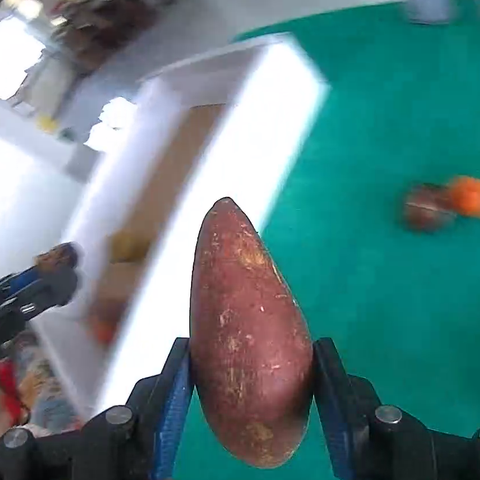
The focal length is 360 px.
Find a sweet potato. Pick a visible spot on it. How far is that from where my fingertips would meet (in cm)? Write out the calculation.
Where the fingertips would meet: at (253, 354), depth ≈ 12.9 cm
Sweet potato: at (250, 337), depth ≈ 9.5 cm
Forward = object depth - fingertip depth = 9.5 - 12.9 = -3.4 cm
Right of the fingertips ≈ -0.1 cm
Down from the fingertips ≈ -1.4 cm
Distance = sqrt(forward^2 + right^2 + down^2) = sqrt((-3.4)^2 + (-0.1)^2 + (-1.4)^2) = 3.7 cm
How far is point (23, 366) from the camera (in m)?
0.907
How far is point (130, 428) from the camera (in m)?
0.068
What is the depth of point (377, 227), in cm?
30.4
